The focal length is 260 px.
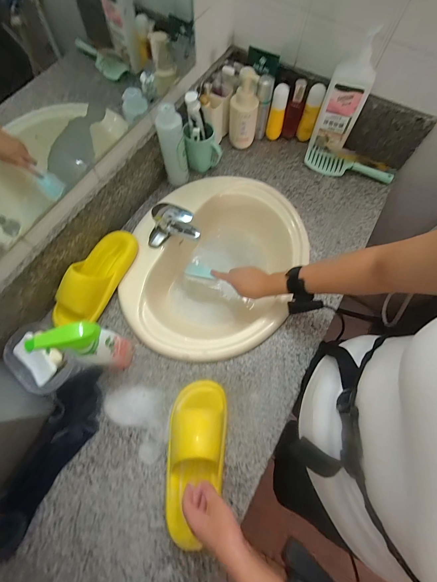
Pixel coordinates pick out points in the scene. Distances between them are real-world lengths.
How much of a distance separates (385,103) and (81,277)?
85.7 centimetres

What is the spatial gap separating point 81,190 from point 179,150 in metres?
0.26

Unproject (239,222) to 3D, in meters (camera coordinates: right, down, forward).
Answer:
(0.062, -0.199, 0.773)

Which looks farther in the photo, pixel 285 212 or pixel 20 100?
pixel 20 100

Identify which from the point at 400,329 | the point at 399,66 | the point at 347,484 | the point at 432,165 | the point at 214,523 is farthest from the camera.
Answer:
the point at 400,329

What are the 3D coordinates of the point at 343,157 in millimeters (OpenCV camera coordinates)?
(378, -402, 798)

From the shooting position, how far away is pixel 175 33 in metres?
0.72

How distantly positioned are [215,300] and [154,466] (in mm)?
420

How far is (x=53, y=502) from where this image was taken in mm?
505

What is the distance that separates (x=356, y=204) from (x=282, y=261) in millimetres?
262

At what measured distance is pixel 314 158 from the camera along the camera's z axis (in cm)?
79.1

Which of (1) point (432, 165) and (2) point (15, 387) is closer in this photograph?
(2) point (15, 387)

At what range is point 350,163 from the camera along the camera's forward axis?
774 mm

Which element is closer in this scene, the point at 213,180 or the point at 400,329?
the point at 213,180

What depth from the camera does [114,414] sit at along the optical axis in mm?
557

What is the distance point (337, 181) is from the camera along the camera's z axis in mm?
782

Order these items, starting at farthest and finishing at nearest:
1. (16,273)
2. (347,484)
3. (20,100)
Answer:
(20,100) → (16,273) → (347,484)

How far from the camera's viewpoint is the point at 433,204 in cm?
81.2

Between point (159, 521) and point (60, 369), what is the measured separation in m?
0.35

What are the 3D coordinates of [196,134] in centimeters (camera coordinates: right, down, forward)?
(-5.3, -37.2, 63.1)

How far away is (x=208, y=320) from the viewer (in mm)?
708

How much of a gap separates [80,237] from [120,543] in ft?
1.99

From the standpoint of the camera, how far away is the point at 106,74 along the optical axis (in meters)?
0.87
